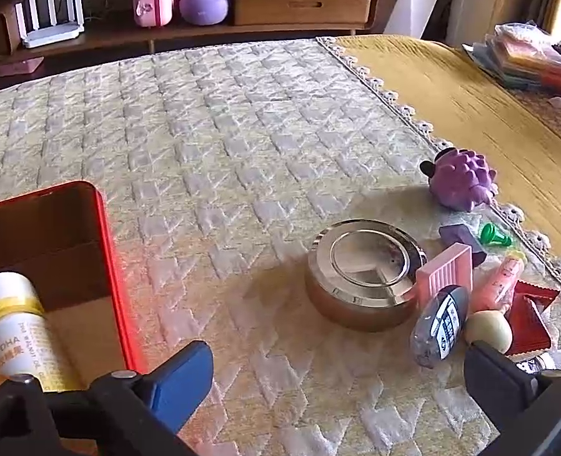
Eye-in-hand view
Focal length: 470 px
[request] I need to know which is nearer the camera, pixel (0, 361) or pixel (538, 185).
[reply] Pixel (0, 361)
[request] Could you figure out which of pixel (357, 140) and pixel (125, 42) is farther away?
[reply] Pixel (125, 42)
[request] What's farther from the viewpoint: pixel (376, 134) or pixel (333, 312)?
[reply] Pixel (376, 134)
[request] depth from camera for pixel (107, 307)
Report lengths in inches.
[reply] 11.0 inches
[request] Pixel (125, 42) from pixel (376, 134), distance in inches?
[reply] 54.2 inches
